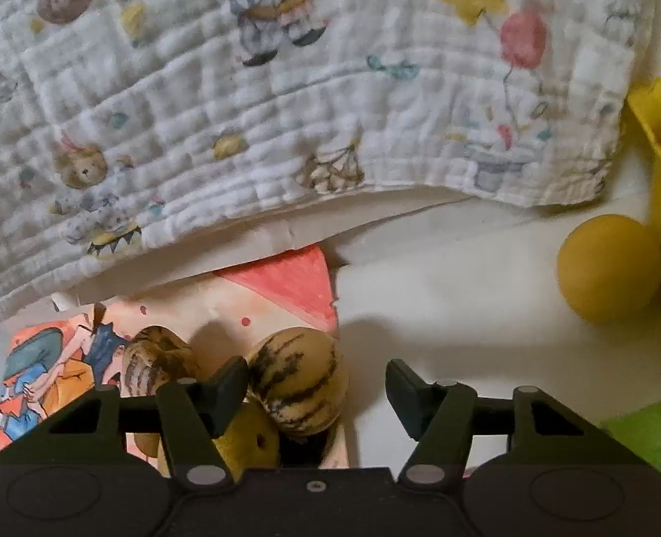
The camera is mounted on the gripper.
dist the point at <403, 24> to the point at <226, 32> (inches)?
3in.
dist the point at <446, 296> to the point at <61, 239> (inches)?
9in.
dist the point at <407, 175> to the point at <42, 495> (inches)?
7in.
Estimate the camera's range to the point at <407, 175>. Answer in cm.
17cm.
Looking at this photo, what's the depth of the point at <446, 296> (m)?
0.21m.
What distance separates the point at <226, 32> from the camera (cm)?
13cm.
